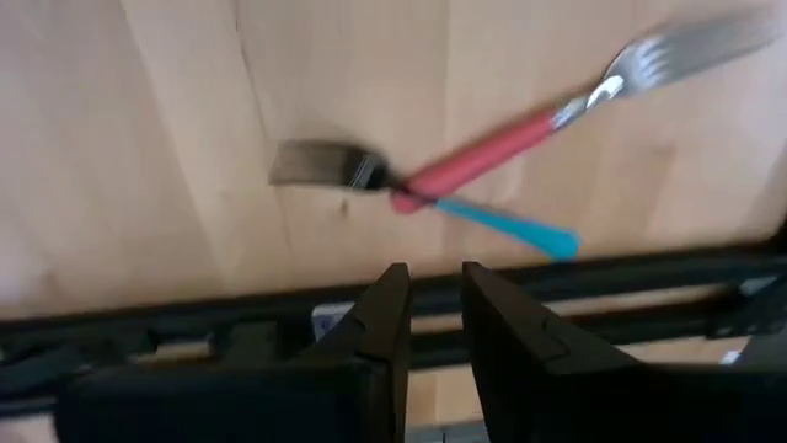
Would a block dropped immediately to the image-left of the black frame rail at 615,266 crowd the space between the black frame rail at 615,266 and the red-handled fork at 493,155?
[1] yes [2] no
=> 1
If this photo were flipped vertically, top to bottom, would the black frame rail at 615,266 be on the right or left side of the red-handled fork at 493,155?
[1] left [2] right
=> 2
